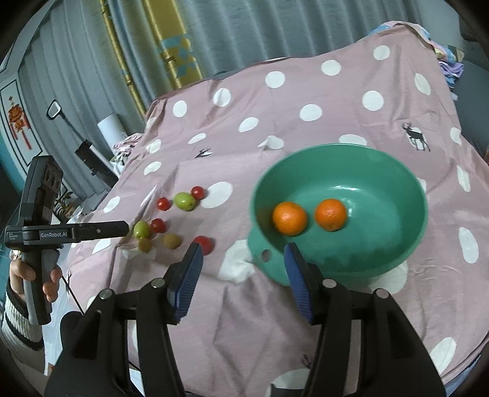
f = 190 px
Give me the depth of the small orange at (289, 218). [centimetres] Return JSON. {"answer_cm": 22.8}
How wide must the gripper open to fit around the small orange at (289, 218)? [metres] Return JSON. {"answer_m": 0.046}
